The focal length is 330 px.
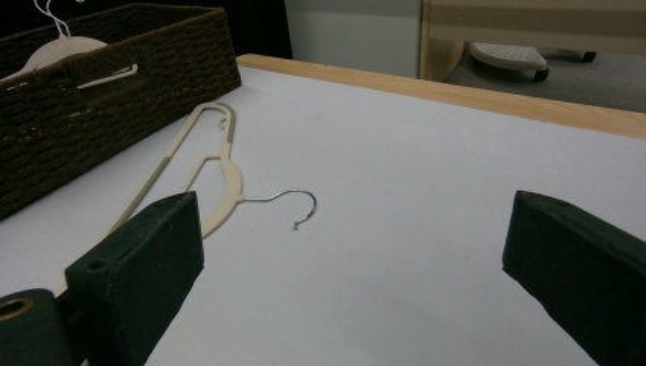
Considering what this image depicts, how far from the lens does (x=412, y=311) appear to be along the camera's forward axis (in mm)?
225

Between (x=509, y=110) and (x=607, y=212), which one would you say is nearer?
(x=607, y=212)

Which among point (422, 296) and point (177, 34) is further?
point (177, 34)

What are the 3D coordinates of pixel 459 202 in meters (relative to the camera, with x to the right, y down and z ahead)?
(0.122, 0.017, 0.295)

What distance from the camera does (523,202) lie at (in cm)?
8.3

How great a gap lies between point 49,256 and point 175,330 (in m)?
0.17

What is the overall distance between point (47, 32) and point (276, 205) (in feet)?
1.71

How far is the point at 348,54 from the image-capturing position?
1.62 m

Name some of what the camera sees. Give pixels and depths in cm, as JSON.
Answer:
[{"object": "basket", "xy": [115, 84], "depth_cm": 40.1}]

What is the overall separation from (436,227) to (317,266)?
104mm

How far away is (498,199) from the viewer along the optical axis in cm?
29.1

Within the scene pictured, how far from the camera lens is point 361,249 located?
270 mm

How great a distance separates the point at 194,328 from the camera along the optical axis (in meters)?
0.24

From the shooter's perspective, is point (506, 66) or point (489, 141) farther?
point (506, 66)

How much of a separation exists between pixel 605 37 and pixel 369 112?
116.9 cm

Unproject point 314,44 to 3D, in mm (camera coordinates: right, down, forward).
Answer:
(-40, -699, 1678)

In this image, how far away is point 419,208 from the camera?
0.30m

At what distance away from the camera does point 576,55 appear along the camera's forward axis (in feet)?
5.93
